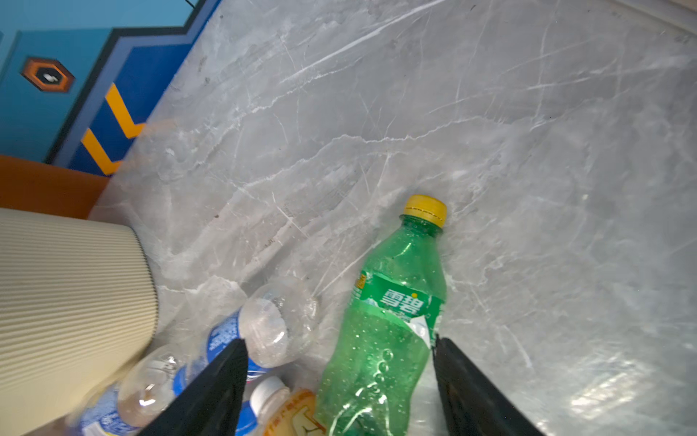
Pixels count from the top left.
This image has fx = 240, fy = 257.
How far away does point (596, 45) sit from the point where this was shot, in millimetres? Estimated at 165 millimetres.
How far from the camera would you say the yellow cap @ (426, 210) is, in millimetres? The camera is 178 millimetres from the yellow cap @ (426, 210).
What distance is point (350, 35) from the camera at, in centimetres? It's about 25.4 centimetres away.
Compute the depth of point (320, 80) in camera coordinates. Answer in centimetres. About 26.3 centimetres from the camera.
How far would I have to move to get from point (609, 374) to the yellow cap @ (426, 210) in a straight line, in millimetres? It comes to 135 millimetres.
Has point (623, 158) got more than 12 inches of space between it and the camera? No
